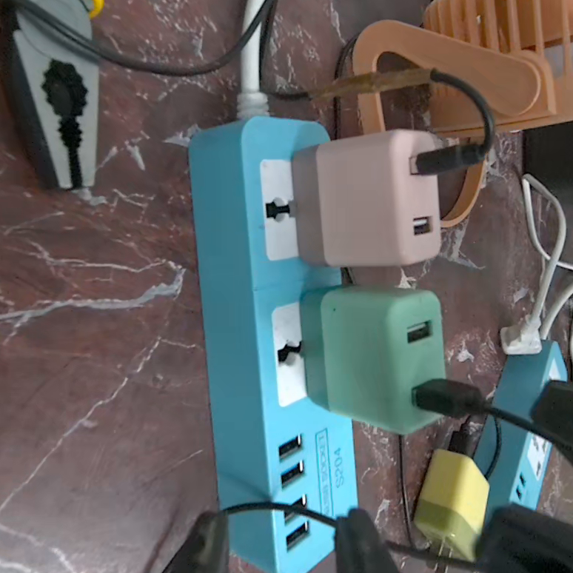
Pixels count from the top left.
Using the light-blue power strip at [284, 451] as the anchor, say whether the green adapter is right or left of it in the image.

right

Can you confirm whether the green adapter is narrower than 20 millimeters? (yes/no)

no

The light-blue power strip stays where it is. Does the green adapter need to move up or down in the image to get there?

down

